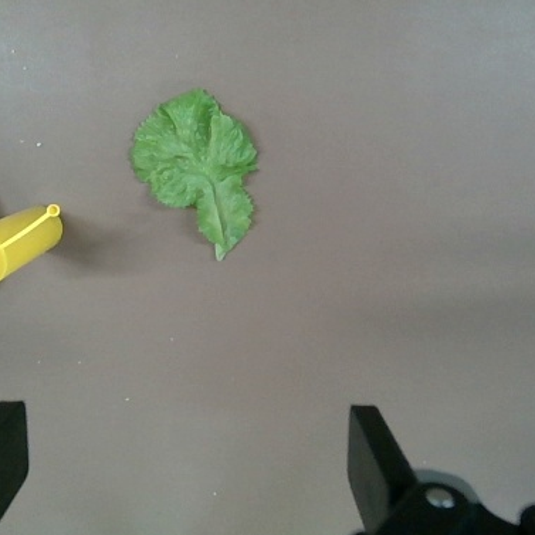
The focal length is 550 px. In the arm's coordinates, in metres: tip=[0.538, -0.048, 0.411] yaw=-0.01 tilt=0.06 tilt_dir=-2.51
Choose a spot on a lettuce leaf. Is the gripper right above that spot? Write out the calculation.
Lettuce leaf: at (192, 152)
Where the gripper would land: (234, 216)
Error right in the image ≈ -0.041 m
Error up in the image ≈ 0.066 m
Image right, in the arm's axes = (cos(yaw), sin(yaw)) = (cos(-0.01), sin(-0.01)) = (1.000, -0.010)
Image up, in the arm's axes = (-sin(yaw), cos(yaw)) = (0.010, 1.000)
Move = error right × image right + error up × image up = -0.041 × (1.000, -0.010) + 0.066 × (0.010, 1.000) = (-0.040, 0.066) m
New position = tip + move = (0.538, -0.048) + (-0.040, 0.066) = (0.498, 0.018) m
Length of the move = √((-0.040)² + 0.066²) = 0.077 m
Lined up (within 0.02 m)? 0.077 ≥ 0.02, so no
